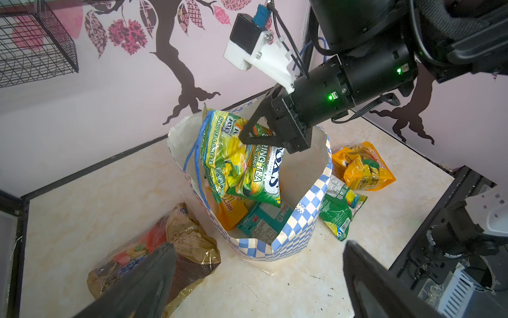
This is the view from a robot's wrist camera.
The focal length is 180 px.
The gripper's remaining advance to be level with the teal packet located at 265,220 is 27.0 centimeters.
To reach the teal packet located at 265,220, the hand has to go right.
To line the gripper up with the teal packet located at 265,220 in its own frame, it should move 2.5 centimeters to the right and 26.2 centimeters down.
